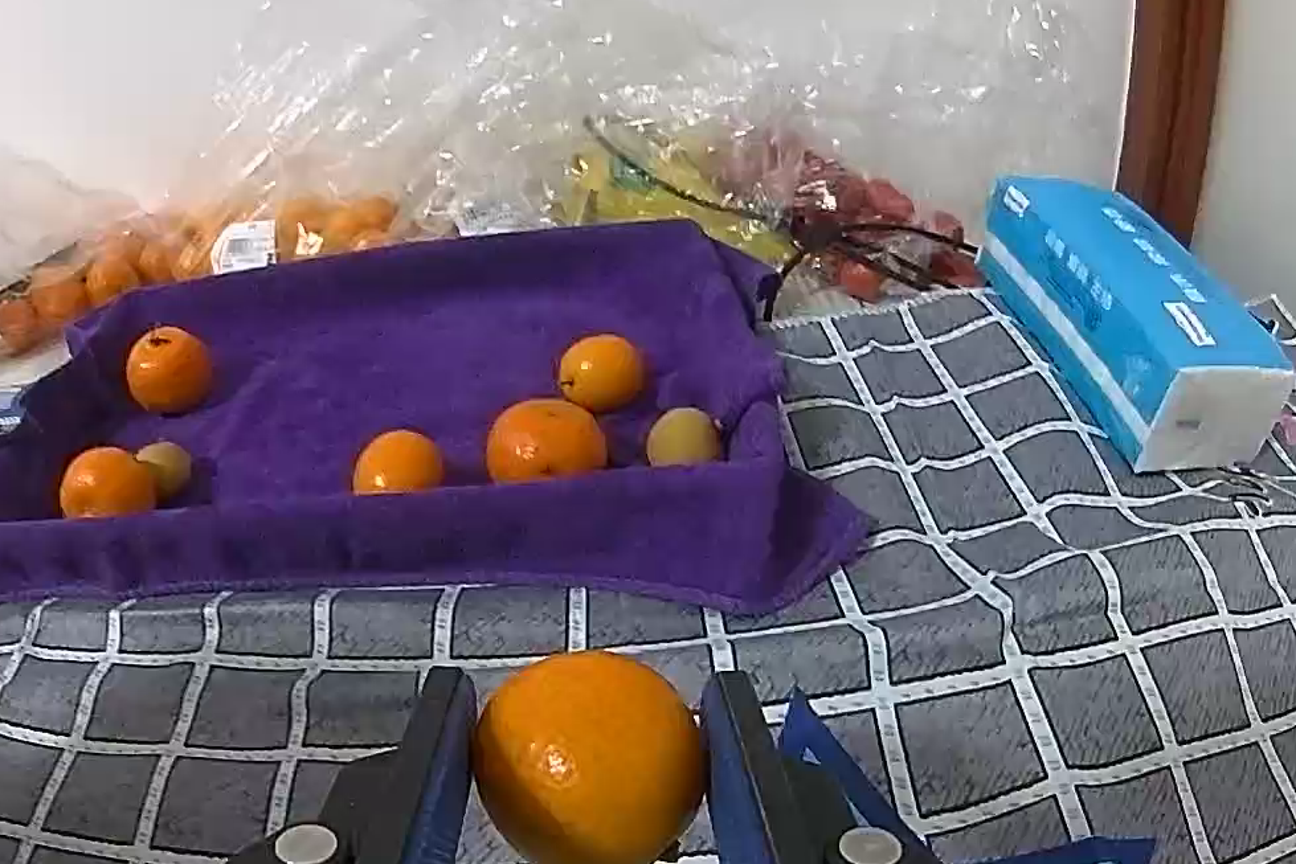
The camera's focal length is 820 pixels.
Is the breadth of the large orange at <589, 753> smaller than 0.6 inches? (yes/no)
No.
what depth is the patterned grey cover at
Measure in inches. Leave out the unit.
7.6
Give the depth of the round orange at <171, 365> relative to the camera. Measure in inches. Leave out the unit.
13.8
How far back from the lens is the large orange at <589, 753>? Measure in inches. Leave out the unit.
4.0
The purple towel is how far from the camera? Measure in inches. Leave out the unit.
15.7
